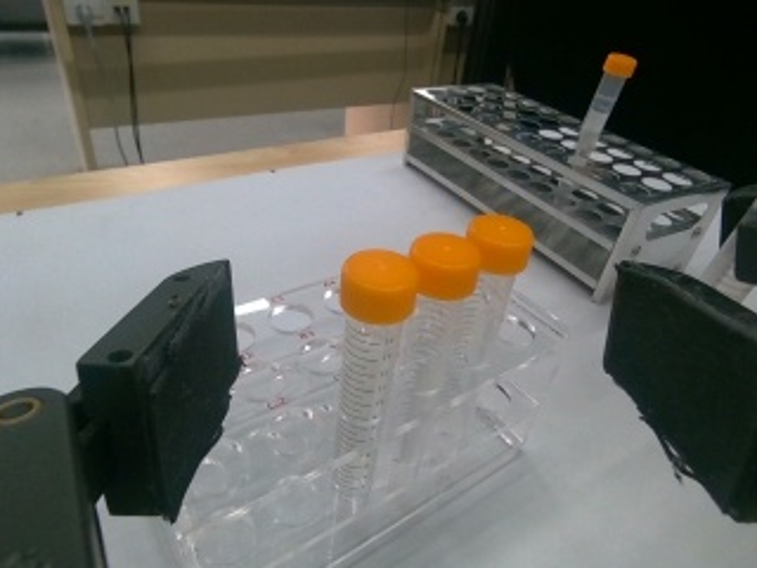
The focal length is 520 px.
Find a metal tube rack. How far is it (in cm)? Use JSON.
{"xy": [564, 197], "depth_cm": 35.7}
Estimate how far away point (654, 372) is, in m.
0.087
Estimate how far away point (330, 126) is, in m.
2.645
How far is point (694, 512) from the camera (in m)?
0.223
